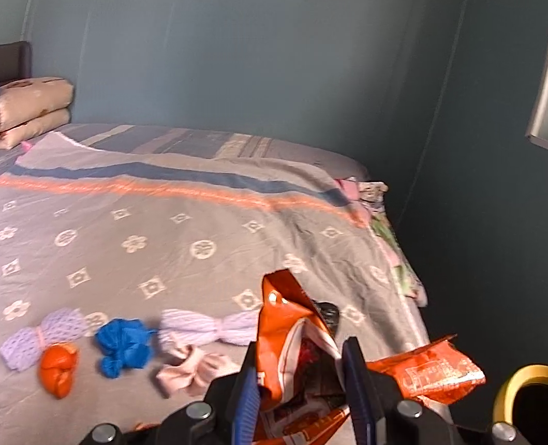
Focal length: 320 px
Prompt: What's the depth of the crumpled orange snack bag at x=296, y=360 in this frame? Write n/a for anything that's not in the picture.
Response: I'd estimate 10.9 centimeters.

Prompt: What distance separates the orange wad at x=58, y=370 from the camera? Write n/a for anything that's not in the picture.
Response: Depth: 26.9 centimeters.

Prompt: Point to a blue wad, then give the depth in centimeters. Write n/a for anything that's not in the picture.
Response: x=123, y=343, 32.5 centimeters

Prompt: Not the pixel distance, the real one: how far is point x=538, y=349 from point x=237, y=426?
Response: About 79.8 centimeters, straight-line.

